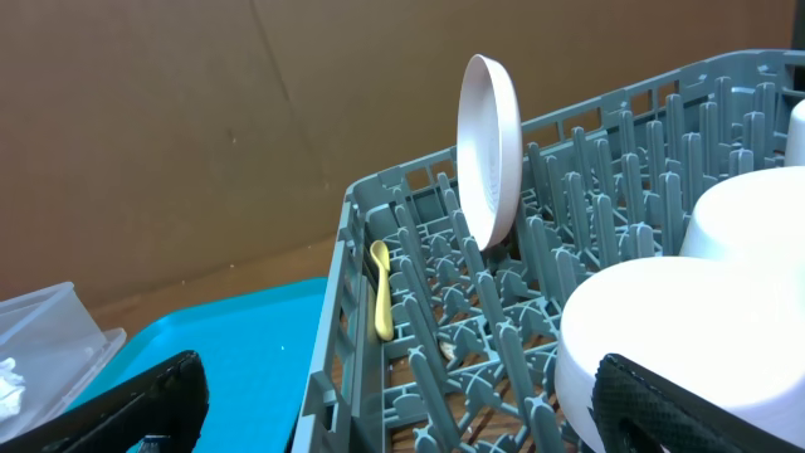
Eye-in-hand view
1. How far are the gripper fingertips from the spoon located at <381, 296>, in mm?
307
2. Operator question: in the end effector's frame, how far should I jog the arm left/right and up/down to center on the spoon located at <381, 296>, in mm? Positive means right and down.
(-19, 158)
